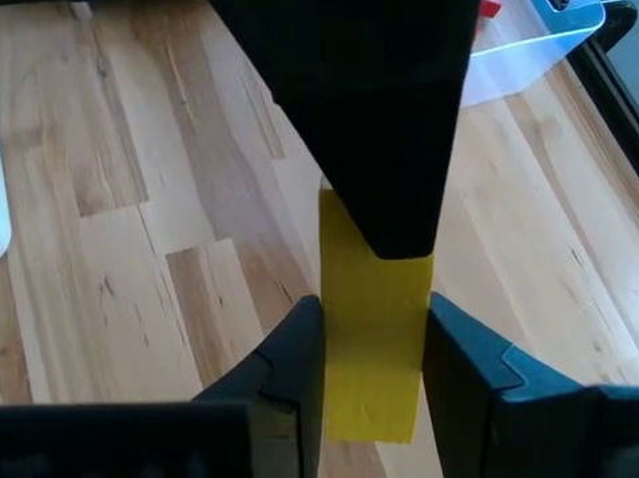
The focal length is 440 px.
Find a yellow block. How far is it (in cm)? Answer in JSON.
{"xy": [374, 289], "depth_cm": 9.3}
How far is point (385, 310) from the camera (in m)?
0.094
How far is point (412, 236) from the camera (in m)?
0.083
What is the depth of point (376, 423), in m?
0.108
